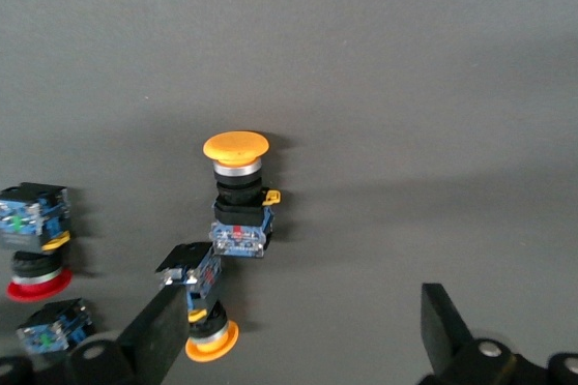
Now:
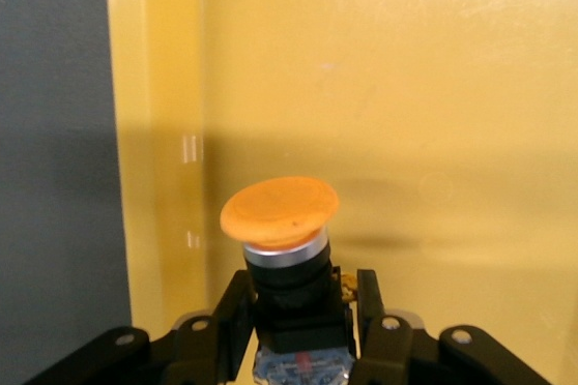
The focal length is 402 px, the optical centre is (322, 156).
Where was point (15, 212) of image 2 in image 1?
[559, 243]
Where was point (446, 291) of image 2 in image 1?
out of view
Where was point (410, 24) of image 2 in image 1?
out of view
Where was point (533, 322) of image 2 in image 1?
out of view
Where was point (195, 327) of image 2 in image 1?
on the gripper
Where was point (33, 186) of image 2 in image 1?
[577, 223]
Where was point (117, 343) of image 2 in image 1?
on the gripper
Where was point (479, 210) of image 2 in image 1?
out of view
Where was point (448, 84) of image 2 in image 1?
out of view
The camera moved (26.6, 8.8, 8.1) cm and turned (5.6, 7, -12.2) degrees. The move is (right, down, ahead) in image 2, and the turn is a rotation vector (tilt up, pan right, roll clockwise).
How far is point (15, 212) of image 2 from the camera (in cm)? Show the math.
In image 1: (559, 243)
Lens distortion: small
Without the rotation = (559, 243) rotated by (-5.6, -7, 12.2) degrees = (477, 321)
Shift in x = 477 - 15 = 462 px
Pixels from centre = 477 - 322 = 155 px
Depth = (focal length * move right - pixels from centre * move ahead) / shift = (402 * 26.6 - 155 * 8.1) / 462 = (10693.2 - 1255.5) / 462 = 9437.7 / 462 = 20.4 cm
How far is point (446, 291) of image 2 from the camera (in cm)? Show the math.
In image 1: out of view, so can't triangulate
Depth by eye ~ 20.4 cm
